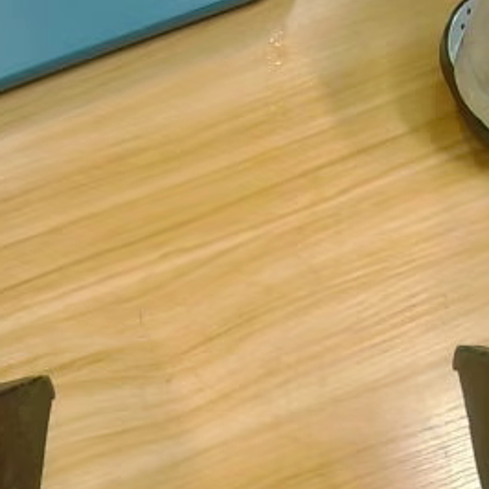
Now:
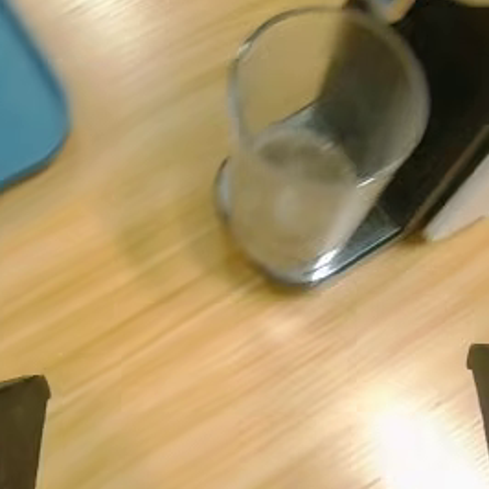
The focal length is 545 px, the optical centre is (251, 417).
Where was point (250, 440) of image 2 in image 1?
[423, 314]
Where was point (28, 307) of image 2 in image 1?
[222, 137]
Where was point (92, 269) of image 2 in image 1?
[293, 109]
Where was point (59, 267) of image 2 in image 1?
[260, 101]
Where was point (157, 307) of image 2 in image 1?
[351, 159]
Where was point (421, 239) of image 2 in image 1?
out of view
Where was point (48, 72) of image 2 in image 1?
out of view
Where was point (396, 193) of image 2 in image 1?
out of view
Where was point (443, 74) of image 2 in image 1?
out of view
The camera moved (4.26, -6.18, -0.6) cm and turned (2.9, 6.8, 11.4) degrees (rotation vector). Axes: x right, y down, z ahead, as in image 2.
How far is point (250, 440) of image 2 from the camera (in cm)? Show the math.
In image 1: (423, 314)
Lens distortion: small
Corrected for the turn = (423, 314) rotated by (-2.9, -6.8, -11.4) degrees = (333, 320)
Shift in y = 320 - 440 = -120 px
Pixels from centre = 320 - 417 = -97 px
Depth = (focal length · move down - pixels from centre · move ahead) / shift = (545 · (-6.18) - (-97) · (-0.6)) / (-120) = (-3368.1 - 58.2) / (-120) = -3426.3 / (-120) = 28.6 cm
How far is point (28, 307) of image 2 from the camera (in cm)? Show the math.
In image 1: (222, 137)
Lens distortion: small
Corrected for the turn = (222, 137) rotated by (-2.9, -6.8, -11.4) degrees = (106, 183)
Shift in y = 183 - 307 = -124 px
Pixels from centre = 183 - 417 = -234 px
Depth = (focal length · move down - pixels from centre · move ahead) / shift = (545 · (-6.18) - (-234) · (-0.6)) / (-124) = (-3368.1 - 140.4) / (-124) = -3508.5 / (-124) = 28.3 cm
